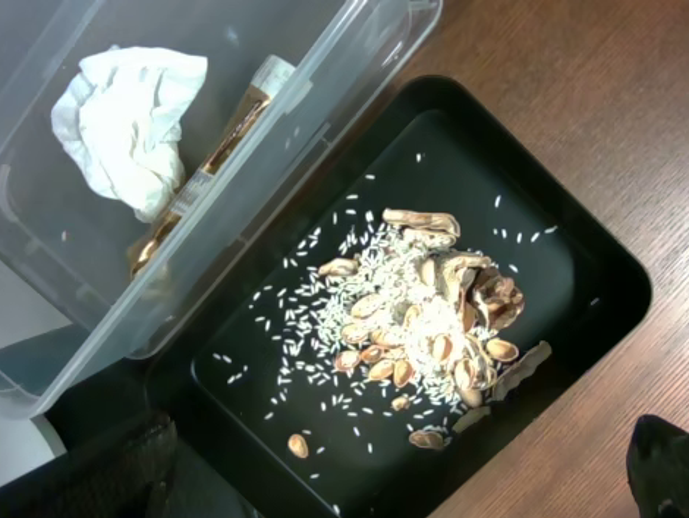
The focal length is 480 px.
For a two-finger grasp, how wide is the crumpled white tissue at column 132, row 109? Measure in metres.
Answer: about 0.081 m
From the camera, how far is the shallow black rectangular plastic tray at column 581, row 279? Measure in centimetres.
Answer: about 30.1 cm
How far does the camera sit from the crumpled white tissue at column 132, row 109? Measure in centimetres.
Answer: about 27.5 cm
